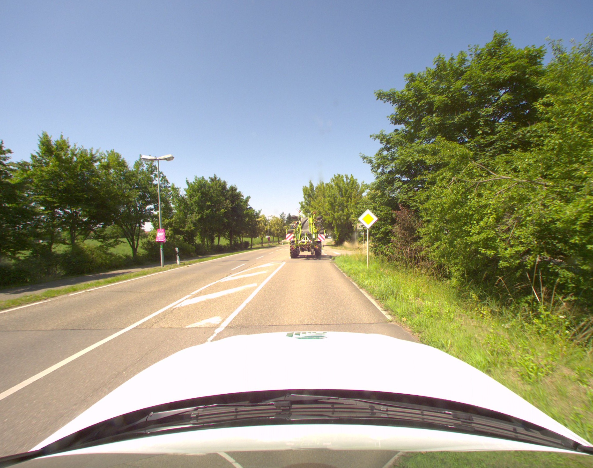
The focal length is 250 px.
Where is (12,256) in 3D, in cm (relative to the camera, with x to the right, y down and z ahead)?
(-1504, 120, 1369)

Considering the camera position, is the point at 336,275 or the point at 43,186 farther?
the point at 43,186

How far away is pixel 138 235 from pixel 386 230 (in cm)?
2151

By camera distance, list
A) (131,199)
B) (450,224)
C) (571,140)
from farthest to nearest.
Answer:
(131,199) → (450,224) → (571,140)

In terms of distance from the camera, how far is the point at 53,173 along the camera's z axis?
14.8 m

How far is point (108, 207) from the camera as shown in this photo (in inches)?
706

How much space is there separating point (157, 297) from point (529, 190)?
8425 millimetres

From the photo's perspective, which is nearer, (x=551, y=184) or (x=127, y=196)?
(x=551, y=184)

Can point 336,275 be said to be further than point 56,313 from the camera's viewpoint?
Yes

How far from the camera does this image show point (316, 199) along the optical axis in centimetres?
4743

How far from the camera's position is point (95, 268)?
51.5 ft

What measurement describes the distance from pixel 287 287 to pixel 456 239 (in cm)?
471

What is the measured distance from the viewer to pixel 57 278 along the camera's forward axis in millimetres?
13489

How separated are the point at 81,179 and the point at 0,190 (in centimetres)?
668

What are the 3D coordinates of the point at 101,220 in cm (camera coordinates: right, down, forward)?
(-1306, -92, 1724)

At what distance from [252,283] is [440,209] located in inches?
239

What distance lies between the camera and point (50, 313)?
18.3 feet

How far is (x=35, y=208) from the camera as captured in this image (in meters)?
16.8

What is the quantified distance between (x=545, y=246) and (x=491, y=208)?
1099 mm

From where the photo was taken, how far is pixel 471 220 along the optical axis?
4.55 meters

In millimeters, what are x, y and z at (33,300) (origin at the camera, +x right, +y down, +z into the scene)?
(-6764, 1699, 6637)

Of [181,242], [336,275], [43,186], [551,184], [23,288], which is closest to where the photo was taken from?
[551,184]

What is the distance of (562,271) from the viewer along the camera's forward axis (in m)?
3.86
